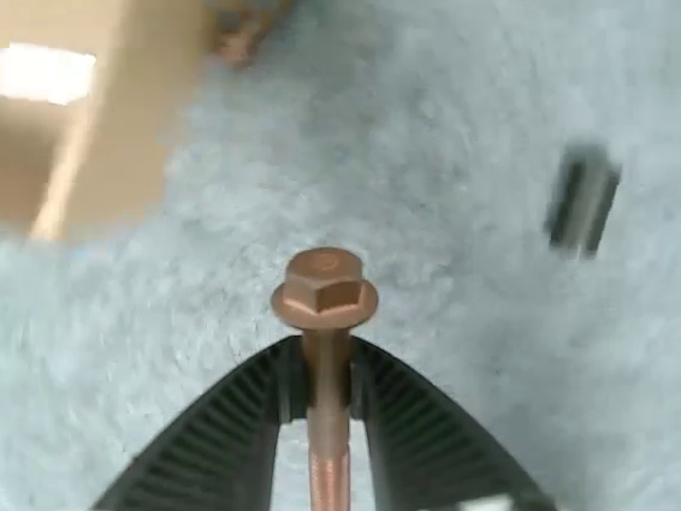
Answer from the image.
I need the depth offset of pixel column 503, row 137 relative to the copper bolt seen at column 324, row 293, please. [inches] No need to be exact. Don't use digits.
four inches
Which sits further from the lens, pixel column 72, row 381 or pixel column 134, row 106?
pixel column 72, row 381
Could you check if pixel column 247, row 125 is closer to the camera than 20 inches?
yes
Let me know the depth of pixel column 543, row 235. [inches] No need to be exact. Don't use digits.
nine inches
Give me the depth of pixel column 200, row 298. [inches] No need to be exact. Don't use digits.
ten inches
Depth estimate for pixel column 594, row 89, please. [inches] No need to be exact. Don't use digits.
eight inches
